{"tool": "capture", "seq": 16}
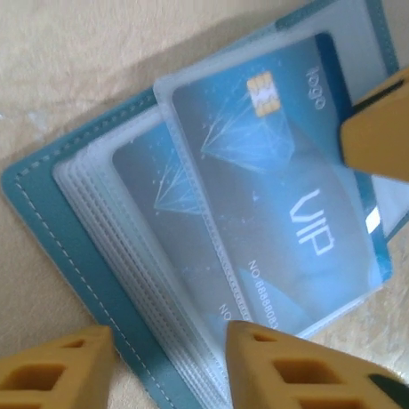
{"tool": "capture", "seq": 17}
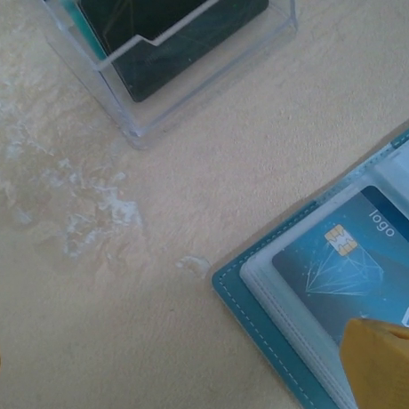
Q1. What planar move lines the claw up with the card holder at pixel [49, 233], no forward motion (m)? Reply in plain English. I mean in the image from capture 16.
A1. Centering the claw on the card holder at pixel [49, 233] means moving it 0.030 metres left and 0.028 metres up.

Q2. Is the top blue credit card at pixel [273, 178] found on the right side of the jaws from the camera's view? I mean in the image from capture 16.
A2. Yes.

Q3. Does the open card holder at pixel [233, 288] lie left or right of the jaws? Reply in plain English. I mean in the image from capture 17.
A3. The side of the gripper that the open card holder at pixel [233, 288] is on is the right.

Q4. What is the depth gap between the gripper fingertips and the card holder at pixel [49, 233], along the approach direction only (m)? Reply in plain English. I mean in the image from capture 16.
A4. For the fingertips to be even with the card holder at pixel [49, 233], the arm must advance 0.008 metres.

